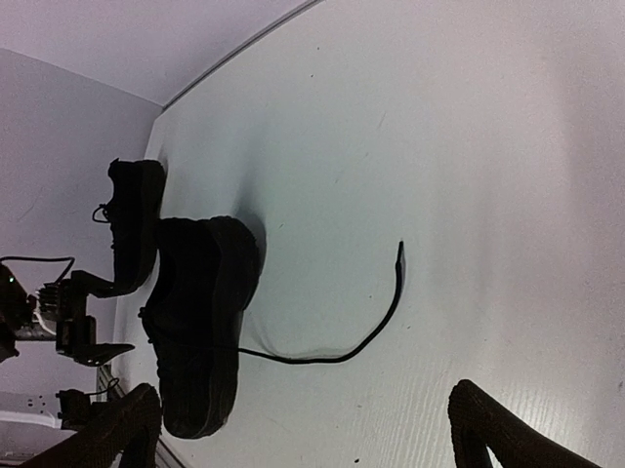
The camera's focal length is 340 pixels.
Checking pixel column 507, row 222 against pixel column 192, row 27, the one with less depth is pixel column 507, row 222.
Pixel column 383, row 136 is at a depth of twenty-eight centimetres.
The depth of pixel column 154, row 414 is nine centimetres.
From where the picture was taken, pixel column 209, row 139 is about fifty-three centimetres away.
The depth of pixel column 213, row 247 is thirty-three centimetres.
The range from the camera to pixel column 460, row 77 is twenty-four centimetres.
